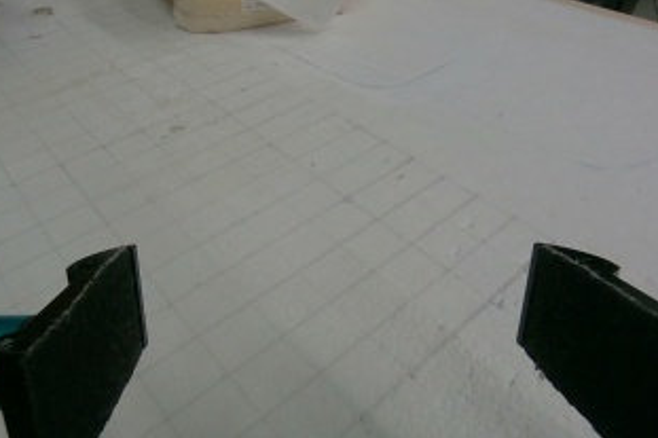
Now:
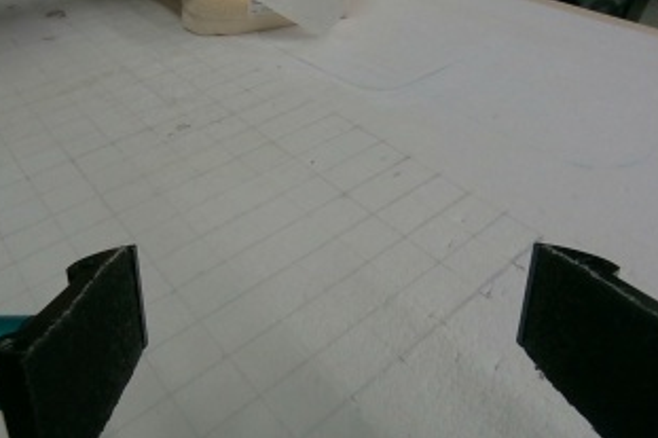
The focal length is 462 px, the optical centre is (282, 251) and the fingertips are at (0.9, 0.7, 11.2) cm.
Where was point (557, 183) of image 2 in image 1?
[566, 184]
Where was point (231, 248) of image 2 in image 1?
[230, 257]
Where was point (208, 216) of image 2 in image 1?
[205, 224]
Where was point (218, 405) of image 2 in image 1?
[220, 428]
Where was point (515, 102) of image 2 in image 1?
[519, 100]
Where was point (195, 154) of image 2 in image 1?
[190, 157]
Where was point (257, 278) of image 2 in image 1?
[257, 289]
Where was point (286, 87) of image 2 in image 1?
[283, 87]
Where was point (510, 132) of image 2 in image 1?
[516, 131]
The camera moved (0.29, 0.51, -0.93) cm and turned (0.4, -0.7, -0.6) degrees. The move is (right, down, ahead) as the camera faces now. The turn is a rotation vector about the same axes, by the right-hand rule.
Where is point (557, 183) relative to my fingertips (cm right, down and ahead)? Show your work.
Same point in image 1: (566, 184)
Lens distortion: small
Corrected for the turn = (566, 184) rotated by (-0.4, 0.7, 0.6) degrees = (574, 190)
Disparity in x = 574 - 557 = 17 px
Pixels from centre = 574 - 282 = 292 px
Depth = (focal length * move right - pixels from centre * move ahead) / disparity = (462 * 0.29 - 292 * (-0.93)) / 17 = (133.98 - (-271.56)) / 17 = 405.54 / 17 = 23.9 cm
Right of the camera ≈ 14.4 cm
Down from the camera ≈ -3.6 cm
From the fingertips = (right, down, depth) - fingertips = (14.4, -3.6, 23.9) - (0.9, 0.7, 11.2) = (13.5, -4.3, 12.7) cm
Is that point where the fingertips would close? no
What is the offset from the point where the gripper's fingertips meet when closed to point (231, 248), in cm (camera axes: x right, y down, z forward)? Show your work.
Same point in image 1: (230, 257)
Lens distortion: small
Corrected for the turn = (230, 257) rotated by (-0.4, 0.7, 0.6) degrees = (236, 260)
Disparity in y = 260 - 248 = 12 px
Pixels from centre = 260 - 251 = 9 px
Depth = (focal length * move down - pixels from centre * move ahead) / disparity = (462 * 0.51 - 9 * (-0.93)) / 12 = (235.62 - (-8.37)) / 12 = 243.99 / 12 = 20.3 cm
Right of the camera = (x - centre x) * depth / focal length = (231 - 282) * 20.3 / 462 = -2.2 cm
Down from the camera = (y - centre y) * depth / focal length = (248 - 251) * 20.3 / 462 = -0.1 cm
From the fingertips = (right, down, depth) - fingertips = (-2.2, -0.1, 20.3) - (0.9, 0.7, 11.2) = (-3.1, -0.8, 9.1) cm
Is that point where the fingertips would close? no
